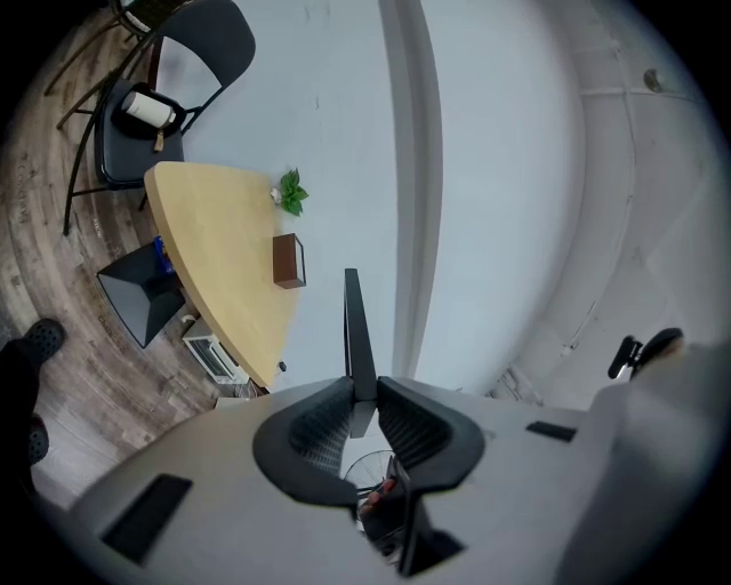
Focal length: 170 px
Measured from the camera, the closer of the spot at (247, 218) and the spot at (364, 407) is the spot at (364, 407).
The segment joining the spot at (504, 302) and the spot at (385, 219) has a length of 117.6 cm.
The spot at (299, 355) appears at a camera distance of 128.7 cm.
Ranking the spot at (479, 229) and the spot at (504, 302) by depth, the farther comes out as the spot at (504, 302).
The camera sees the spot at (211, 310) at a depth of 29.6 cm.
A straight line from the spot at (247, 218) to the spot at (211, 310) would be 34.3 cm long.
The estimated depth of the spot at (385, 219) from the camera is 88.9 cm.
